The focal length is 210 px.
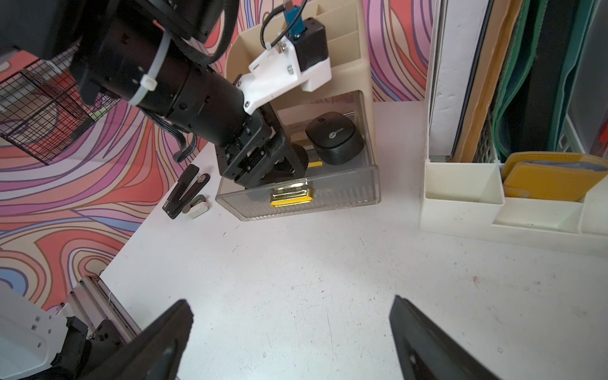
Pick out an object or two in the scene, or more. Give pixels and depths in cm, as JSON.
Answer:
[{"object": "cream organiser", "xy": [345, 49], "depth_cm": 27.8}, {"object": "drawer", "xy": [296, 204], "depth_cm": 26.4}]

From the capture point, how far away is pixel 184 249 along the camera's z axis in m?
0.536

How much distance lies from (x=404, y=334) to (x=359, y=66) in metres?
0.245

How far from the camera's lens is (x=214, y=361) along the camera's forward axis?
14.32 inches

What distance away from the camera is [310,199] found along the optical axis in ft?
0.785

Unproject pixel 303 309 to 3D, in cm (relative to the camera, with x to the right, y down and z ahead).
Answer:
(1.6, 19.0, 36.2)

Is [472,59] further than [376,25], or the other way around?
[376,25]

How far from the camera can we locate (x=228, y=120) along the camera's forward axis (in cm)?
20.3

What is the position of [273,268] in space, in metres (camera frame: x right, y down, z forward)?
(-0.040, 0.146, 0.424)

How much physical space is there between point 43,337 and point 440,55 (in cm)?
69.7

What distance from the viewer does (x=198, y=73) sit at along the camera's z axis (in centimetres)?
17.5

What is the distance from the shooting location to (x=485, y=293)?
0.962 ft

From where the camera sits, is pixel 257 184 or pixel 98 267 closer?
pixel 257 184

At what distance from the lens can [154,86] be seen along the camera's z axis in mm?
157

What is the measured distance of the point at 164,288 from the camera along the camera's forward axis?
19.23 inches

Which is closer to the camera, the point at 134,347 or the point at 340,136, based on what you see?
the point at 134,347

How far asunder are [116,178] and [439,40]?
81.3 cm

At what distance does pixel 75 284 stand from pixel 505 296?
0.949 meters
